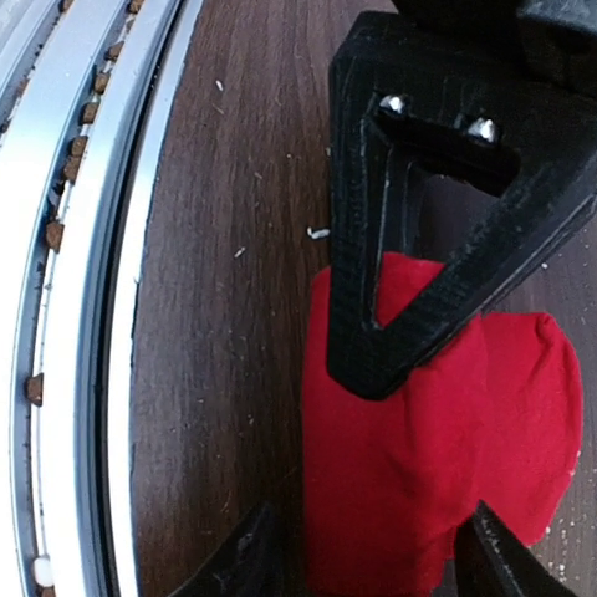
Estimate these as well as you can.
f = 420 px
what correction lines the end effector up with the red sock seen at (480,422)? horizontal and vertical
Give it in centimetres. Answer in JSON. Count right and up as positive.

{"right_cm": 2.4, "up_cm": 2.6}

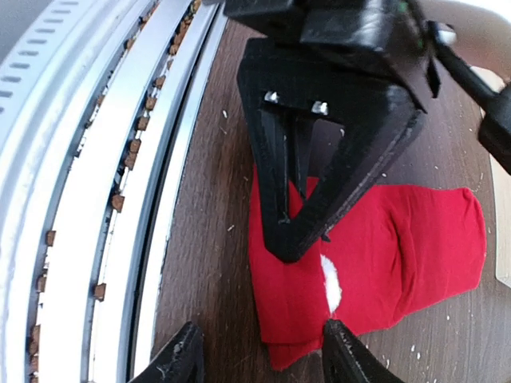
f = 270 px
what correction lines the end effector up with the metal rail? horizontal and vertical
Give it in centimetres. Answer in JSON. Count right and up as positive.

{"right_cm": -7.8, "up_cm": 3.8}

